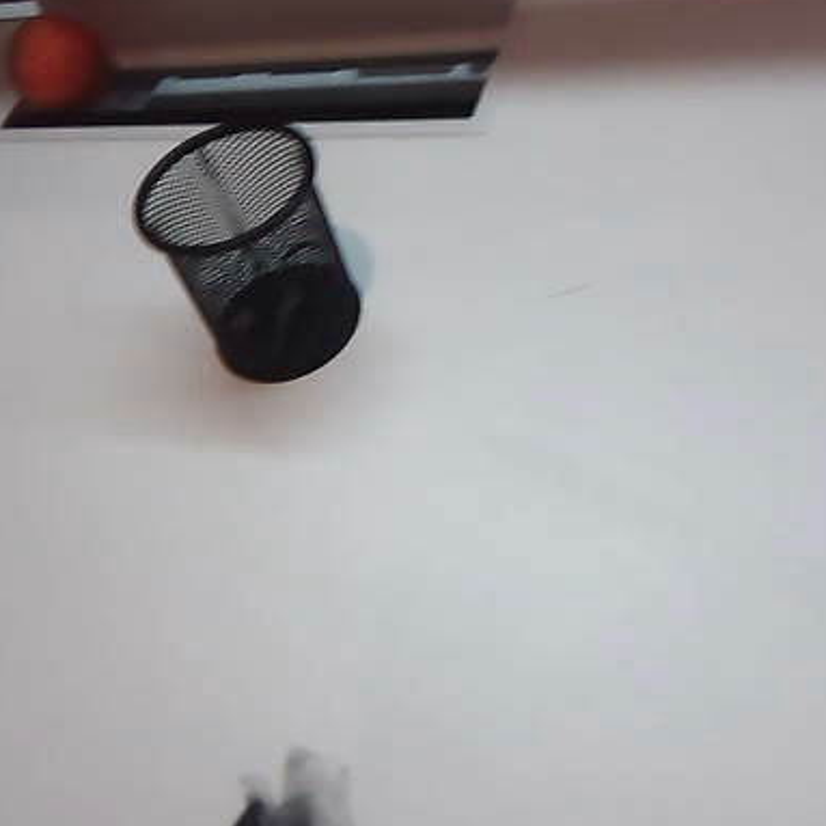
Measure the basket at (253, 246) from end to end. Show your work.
Physical size ≈ 13.1 cm
Opposite edges: (192, 136), (333, 358)
Apparent size = √((333 - 192)² + (358 - 136)²) = 263 px
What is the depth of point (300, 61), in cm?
68.8
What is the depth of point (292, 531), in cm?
45.8
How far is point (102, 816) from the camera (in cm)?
39.9
